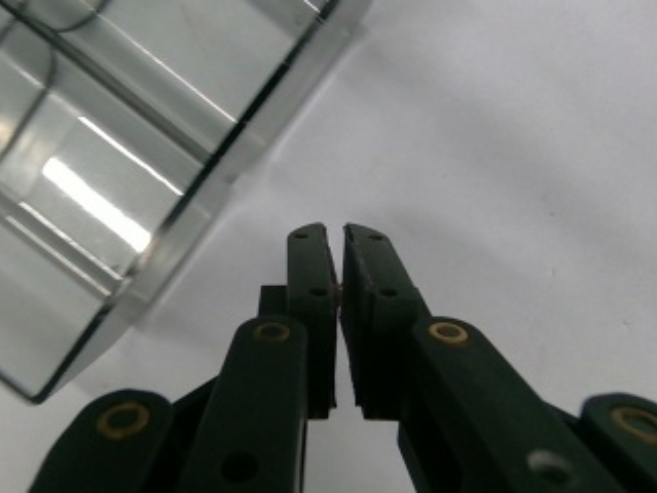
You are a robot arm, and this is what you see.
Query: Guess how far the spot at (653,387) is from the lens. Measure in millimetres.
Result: 140 mm.
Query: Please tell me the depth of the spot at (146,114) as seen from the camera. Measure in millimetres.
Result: 124 mm.
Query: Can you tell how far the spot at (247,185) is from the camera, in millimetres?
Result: 128 mm.
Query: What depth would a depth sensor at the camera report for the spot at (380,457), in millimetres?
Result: 140 mm.
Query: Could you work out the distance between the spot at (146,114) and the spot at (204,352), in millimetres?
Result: 72 mm.
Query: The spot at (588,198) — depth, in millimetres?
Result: 132 mm.
